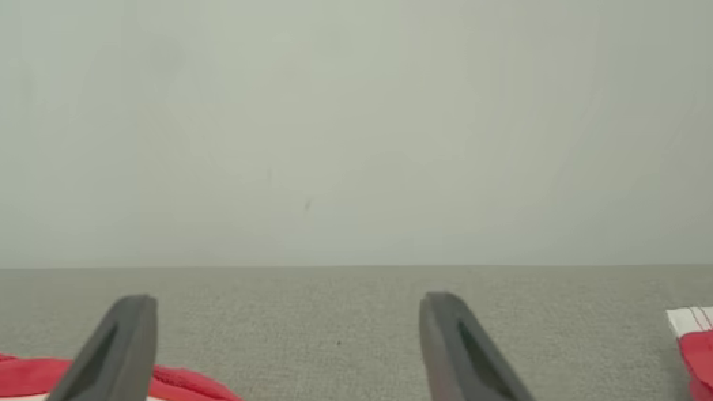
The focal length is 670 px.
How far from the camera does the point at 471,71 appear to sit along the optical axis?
591 millimetres

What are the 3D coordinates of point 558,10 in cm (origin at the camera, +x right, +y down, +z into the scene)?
(16.3, -15.2, 57.2)

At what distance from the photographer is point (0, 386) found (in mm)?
262

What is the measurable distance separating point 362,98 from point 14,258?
1.339 ft

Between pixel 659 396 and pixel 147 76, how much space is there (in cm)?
49.5

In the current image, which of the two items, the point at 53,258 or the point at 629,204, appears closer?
the point at 629,204

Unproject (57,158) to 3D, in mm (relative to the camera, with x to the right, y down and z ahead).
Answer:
(-295, -42, 646)

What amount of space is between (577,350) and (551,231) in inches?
10.36

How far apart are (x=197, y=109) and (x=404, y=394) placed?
15.00 inches

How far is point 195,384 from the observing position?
29.0 centimetres

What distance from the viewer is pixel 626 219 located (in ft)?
2.015

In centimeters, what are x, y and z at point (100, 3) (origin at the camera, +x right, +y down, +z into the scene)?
(-22.8, -17.4, 60.1)

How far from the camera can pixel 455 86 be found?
23.42 inches

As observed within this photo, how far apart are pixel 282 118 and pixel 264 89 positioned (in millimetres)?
30

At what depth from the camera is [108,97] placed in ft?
2.047

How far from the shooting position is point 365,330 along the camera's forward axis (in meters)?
0.399

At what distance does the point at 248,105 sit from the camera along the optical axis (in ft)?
2.019

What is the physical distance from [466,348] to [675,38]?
1.808 feet

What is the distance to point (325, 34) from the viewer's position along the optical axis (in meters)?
0.593
